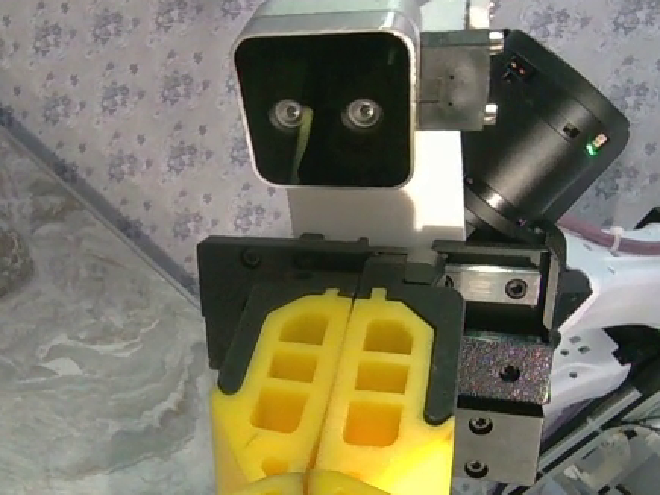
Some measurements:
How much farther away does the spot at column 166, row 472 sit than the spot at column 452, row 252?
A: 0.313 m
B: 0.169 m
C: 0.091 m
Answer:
A
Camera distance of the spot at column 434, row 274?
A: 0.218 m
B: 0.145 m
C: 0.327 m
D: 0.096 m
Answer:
B
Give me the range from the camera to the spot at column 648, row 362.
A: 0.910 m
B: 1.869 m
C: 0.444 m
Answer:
C
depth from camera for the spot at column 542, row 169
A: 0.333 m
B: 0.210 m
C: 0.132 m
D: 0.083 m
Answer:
B
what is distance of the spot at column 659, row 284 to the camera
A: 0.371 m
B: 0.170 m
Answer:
A
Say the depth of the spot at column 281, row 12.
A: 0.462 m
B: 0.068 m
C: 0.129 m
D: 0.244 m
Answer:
C
